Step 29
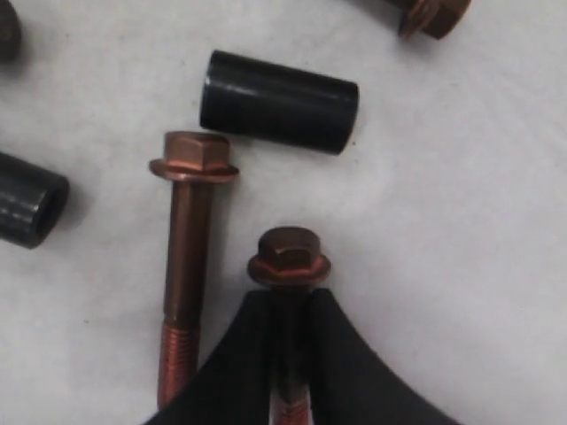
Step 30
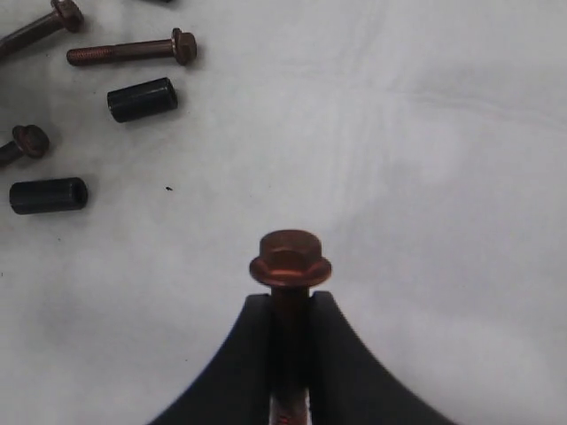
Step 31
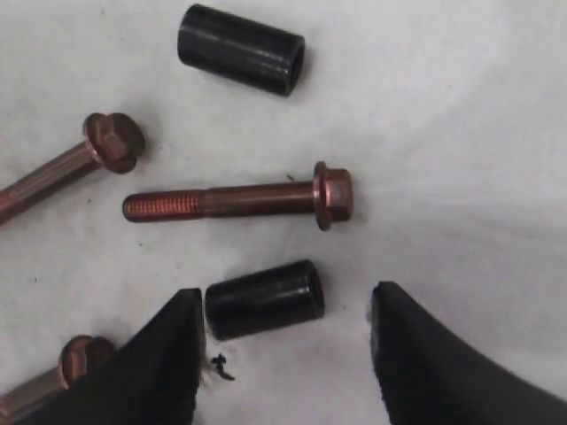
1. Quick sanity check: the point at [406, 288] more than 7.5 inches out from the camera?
no
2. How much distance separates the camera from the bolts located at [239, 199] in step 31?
5.2 inches
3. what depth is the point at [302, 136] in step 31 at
5.2 inches
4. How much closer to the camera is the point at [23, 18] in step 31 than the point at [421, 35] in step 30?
4.4 inches
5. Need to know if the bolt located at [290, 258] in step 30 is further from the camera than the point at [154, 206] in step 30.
no
